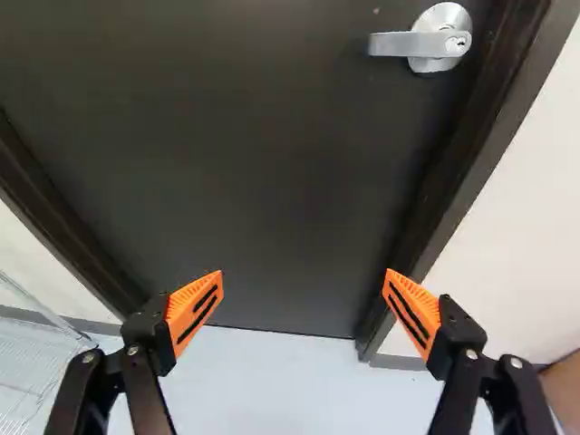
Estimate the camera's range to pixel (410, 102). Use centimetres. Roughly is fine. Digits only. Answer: 36
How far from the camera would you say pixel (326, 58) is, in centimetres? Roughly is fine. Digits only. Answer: 33
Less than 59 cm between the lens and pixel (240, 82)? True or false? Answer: true
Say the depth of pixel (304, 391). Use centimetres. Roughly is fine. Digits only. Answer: 81
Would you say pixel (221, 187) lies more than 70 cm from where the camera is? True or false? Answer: false
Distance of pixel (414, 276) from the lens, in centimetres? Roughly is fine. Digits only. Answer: 52
